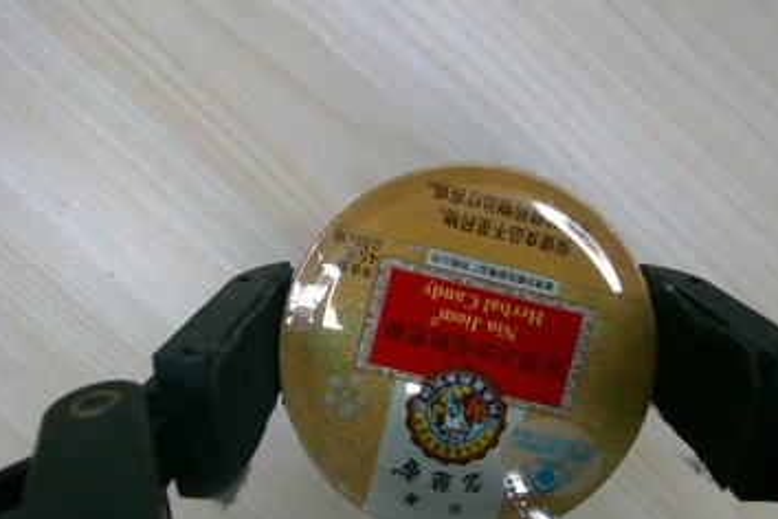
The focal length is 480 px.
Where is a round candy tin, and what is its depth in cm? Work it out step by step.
Pixel: (469, 335)
Edge pixels: (282, 345), (653, 345)
Apparent size = 653 - 282 = 371 px
True size ~ 6.1 cm
Distance = focal length * true size / apparent size = 480 * 6.1 / 371 = 7.9 cm
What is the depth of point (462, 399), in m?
0.077
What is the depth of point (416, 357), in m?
0.077
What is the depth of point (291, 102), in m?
0.162
